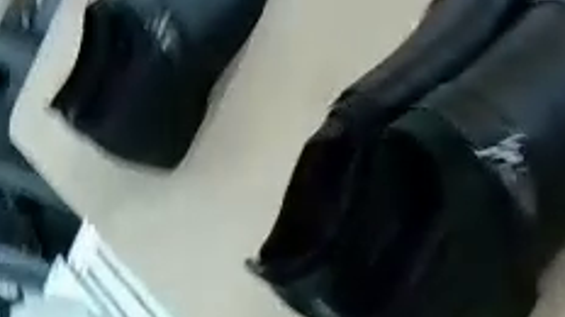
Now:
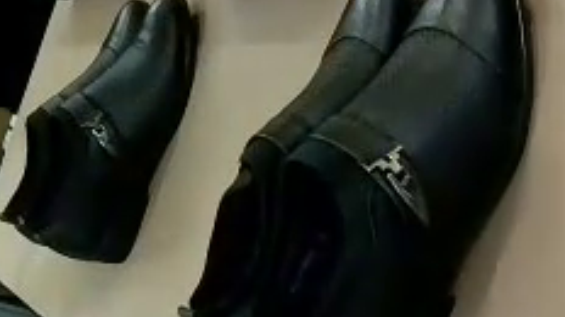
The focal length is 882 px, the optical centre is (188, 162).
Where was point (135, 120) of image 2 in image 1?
[203, 25]
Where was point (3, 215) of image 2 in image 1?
[50, 104]
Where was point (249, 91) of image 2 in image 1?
[330, 14]
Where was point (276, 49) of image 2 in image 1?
out of view
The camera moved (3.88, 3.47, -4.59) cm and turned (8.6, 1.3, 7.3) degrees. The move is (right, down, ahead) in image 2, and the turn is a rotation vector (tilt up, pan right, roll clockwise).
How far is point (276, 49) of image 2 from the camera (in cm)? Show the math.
Match in image 1: out of view, so can't triangulate
Estimated depth ≈ 71.3 cm
